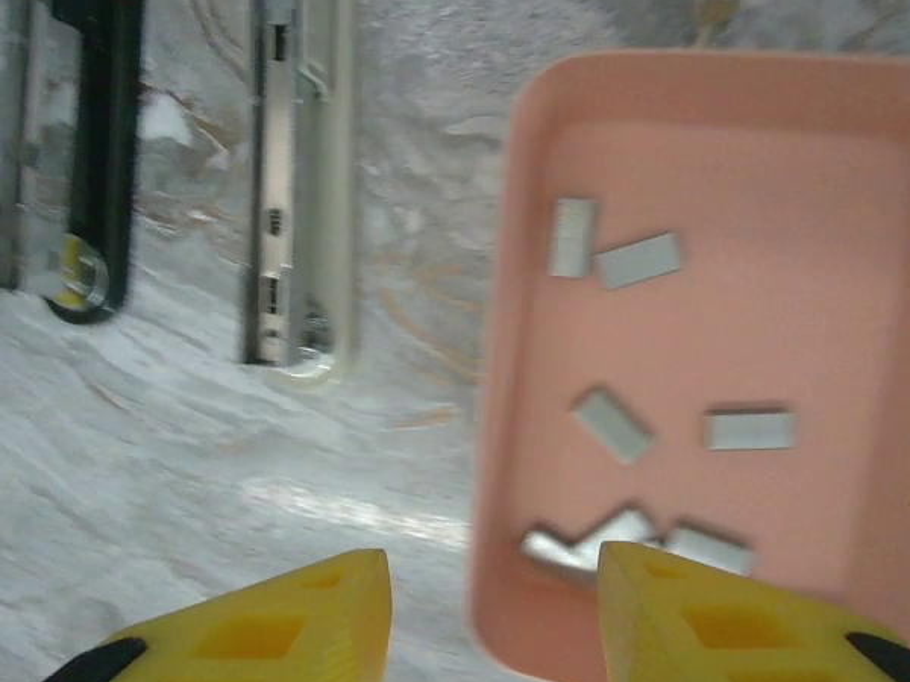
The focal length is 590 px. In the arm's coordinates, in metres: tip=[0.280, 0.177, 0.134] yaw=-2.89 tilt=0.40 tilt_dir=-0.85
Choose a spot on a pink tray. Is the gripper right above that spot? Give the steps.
Pink tray: pixel (501, 364)
Spot straight below the gripper: (554, 419)
Error right in the picture ≈ -0.015 m
Error up in the picture ≈ 0.020 m
Picture right, in the arm's axes = (cos(yaw), sin(yaw)) = (cos(-2.89), sin(-2.89)) = (-0.969, -0.249)
Picture up, in the arm's axes = (-sin(yaw), cos(yaw)) = (0.249, -0.969)
Move = error right × picture right + error up × picture up = -0.015 × (-0.969, -0.249) + 0.020 × (0.249, -0.969) = (0.020, -0.016) m
Goal = tip + move = (0.280, 0.177) + (0.020, -0.016) = (0.300, 0.161) m
Length of the move = √(0.020² + (-0.016)²) = 0.026 m
Lined up (within 0.02 m)? 0.026 ≥ 0.02, so no
